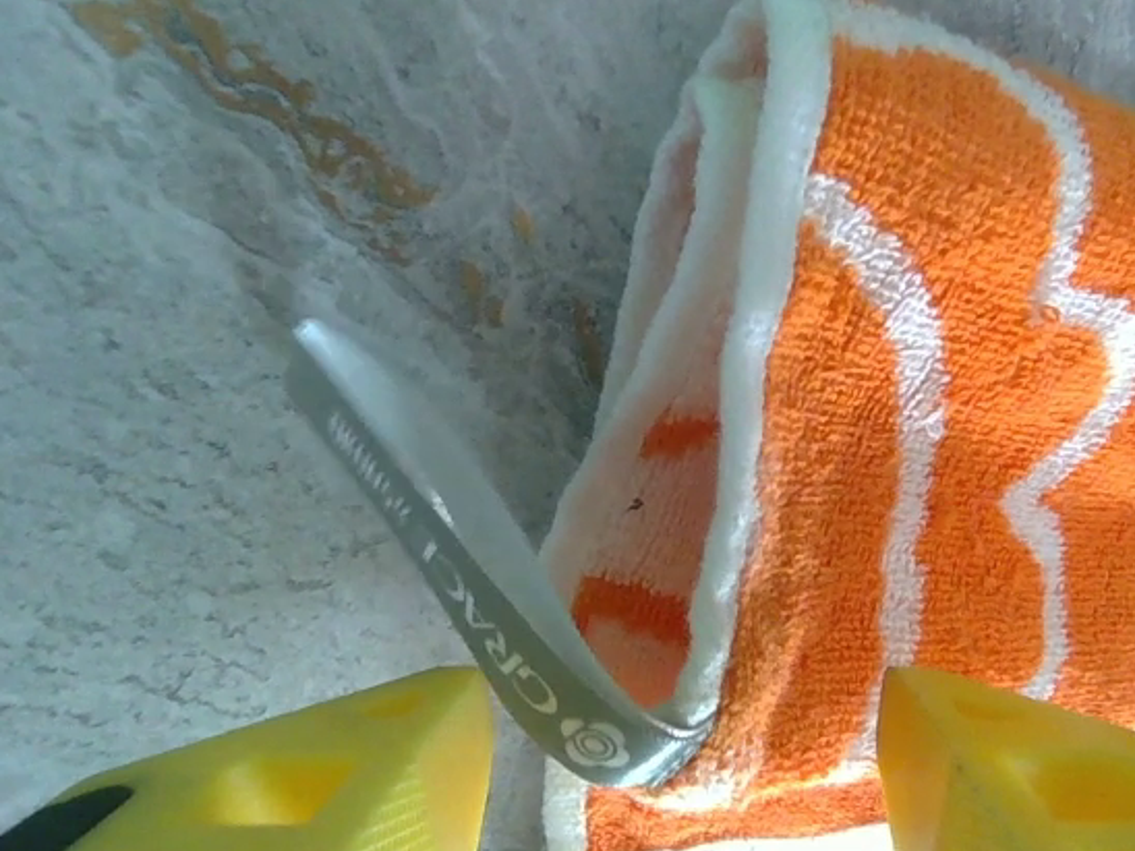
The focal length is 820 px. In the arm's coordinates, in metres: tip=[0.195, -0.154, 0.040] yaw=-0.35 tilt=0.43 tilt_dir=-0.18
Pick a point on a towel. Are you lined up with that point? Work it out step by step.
Towel: pixel (964, 386)
Where the gripper would land: (684, 712)
Gap right in the picture: about 0.041 m
Gap up in the picture: about 0.032 m
Picture right, in the arm's axes = (cos(yaw), sin(yaw)) = (cos(-0.35), sin(-0.35)) = (0.939, -0.343)
Picture up, in the arm's axes = (-sin(yaw), cos(yaw)) = (0.343, 0.939)
Move = gap right * picture right + gap up * picture up = 0.041 * (0.939, -0.343) + 0.032 * (0.343, 0.939) = (0.049, 0.016) m
New position = tip + move = (0.195, -0.154) + (0.049, 0.016) = (0.244, -0.138) m
Length of the move = sqrt(0.049^2 + 0.016^2) = 0.052 m
Lined up (within 0.02 m)? 0.052 >= 0.02, so no
